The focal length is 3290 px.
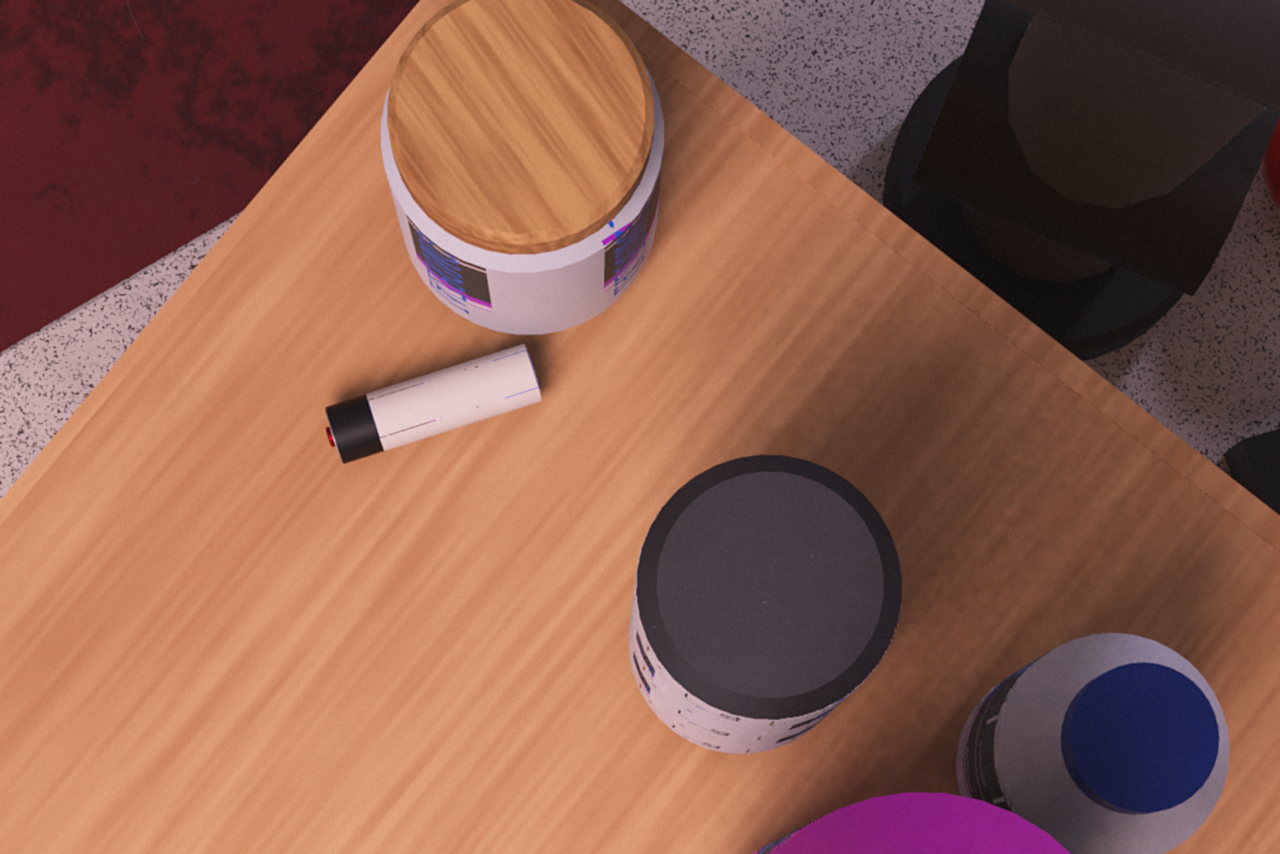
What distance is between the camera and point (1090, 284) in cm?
122.6

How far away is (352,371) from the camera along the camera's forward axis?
0.79 meters

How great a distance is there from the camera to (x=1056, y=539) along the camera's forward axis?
2.585ft

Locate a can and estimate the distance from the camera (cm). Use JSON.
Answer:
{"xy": [761, 602], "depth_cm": 65.0}

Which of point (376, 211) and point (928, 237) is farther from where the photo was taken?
point (928, 237)

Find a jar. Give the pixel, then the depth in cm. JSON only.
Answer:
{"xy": [524, 161], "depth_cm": 69.6}

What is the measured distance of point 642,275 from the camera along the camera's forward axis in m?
0.80

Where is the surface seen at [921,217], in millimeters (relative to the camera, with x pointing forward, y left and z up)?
(1229, -105, 78)

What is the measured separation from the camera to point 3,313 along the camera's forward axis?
6.803ft

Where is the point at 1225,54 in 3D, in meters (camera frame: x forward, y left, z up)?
(0.740, -0.132, 0.084)

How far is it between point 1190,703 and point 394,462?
0.714ft

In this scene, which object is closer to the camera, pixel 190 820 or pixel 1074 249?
pixel 190 820

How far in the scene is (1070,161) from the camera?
3.354 ft

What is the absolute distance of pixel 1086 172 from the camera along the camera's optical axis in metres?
1.02

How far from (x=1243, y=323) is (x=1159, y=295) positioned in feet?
0.17

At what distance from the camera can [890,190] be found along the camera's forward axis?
123.4 centimetres

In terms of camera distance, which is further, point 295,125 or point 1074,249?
point 295,125

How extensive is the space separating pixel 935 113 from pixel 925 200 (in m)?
0.03

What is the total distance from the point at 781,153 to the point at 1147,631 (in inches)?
5.71
